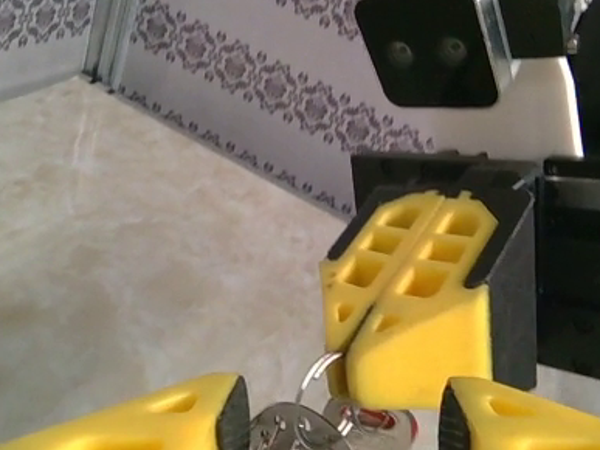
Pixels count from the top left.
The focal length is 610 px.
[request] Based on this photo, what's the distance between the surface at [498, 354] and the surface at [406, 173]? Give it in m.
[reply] approximately 0.077 m
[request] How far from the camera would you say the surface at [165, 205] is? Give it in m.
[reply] approximately 0.621 m
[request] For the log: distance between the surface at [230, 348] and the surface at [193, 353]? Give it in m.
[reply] approximately 0.031 m
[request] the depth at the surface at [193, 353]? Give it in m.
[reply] approximately 0.482 m
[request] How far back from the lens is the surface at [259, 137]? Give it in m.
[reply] approximately 0.812 m
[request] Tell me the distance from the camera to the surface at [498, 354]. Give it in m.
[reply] approximately 0.154 m
